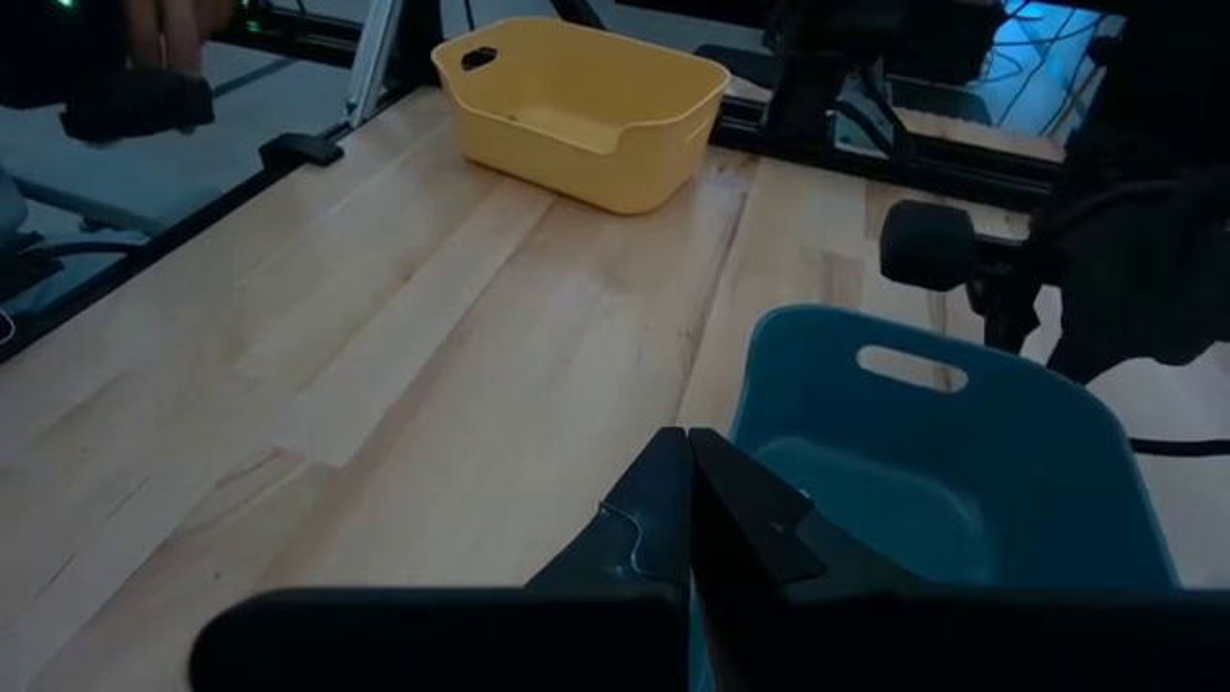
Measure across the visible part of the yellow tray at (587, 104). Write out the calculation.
Actual span ≈ 21.1 cm
Edge pixels: (434, 60), (702, 150)
Span in pixels = √((702 - 434)² + (150 - 60)²) = 283 px
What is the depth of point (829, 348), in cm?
28.1
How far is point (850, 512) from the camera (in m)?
0.29
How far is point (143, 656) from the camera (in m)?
0.22
